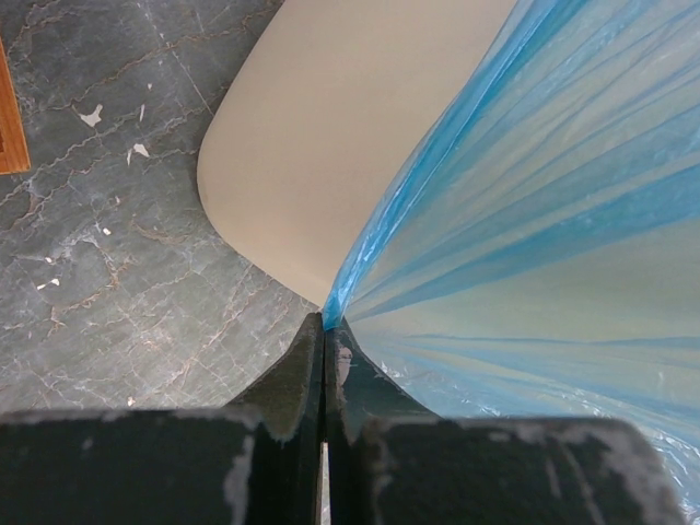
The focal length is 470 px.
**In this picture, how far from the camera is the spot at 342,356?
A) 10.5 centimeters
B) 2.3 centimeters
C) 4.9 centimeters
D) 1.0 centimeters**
A)

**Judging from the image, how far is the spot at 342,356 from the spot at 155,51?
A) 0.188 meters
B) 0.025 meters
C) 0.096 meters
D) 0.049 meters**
A)

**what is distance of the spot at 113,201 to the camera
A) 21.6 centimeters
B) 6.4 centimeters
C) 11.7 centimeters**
A)

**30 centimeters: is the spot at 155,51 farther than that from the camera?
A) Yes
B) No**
B)

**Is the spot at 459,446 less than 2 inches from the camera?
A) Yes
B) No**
A)

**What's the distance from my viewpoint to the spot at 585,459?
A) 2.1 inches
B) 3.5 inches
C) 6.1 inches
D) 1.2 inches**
D)

